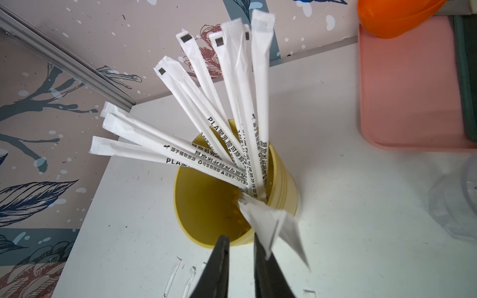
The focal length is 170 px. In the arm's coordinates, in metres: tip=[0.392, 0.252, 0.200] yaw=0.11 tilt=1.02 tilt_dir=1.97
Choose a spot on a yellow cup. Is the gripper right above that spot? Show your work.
Yellow cup: pixel (207, 212)
Spot straight below the gripper: (295, 243)
Gap right in the image ~ -0.077 m
Gap up in the image ~ 0.030 m
Image right, in the arm's axes = (cos(yaw), sin(yaw)) = (cos(0.11), sin(0.11)) = (0.994, 0.110)
Image up, in the arm's axes = (-sin(yaw), cos(yaw)) = (-0.110, 0.994)
Move = gap right * image right + gap up * image up = -0.077 * (0.994, 0.110) + 0.030 * (-0.110, 0.994) = (-0.080, 0.021) m
Goal = tip + move = (0.392, 0.252) + (-0.080, 0.021) = (0.312, 0.273) m
Distance to move = sqrt((-0.080)**2 + 0.021**2) = 0.083 m
Lined up (within 0.02 m)? 0.083 >= 0.02, so no
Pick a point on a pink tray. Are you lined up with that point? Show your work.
Pink tray: pixel (411, 109)
Spot straight below the gripper: (295, 243)
Gap right in the image ~ 0.189 m
Gap up in the image ~ 0.161 m
Image right, in the arm's axes = (cos(yaw), sin(yaw)) = (cos(0.11), sin(0.11)) = (0.994, 0.110)
Image up, in the arm's axes = (-sin(yaw), cos(yaw)) = (-0.110, 0.994)
Move = gap right * image right + gap up * image up = 0.189 * (0.994, 0.110) + 0.161 * (-0.110, 0.994) = (0.170, 0.181) m
Goal = tip + move = (0.392, 0.252) + (0.170, 0.181) = (0.562, 0.433) m
Distance to move = sqrt(0.170**2 + 0.181**2) = 0.248 m
Lined up (within 0.02 m)? 0.248 >= 0.02, so no
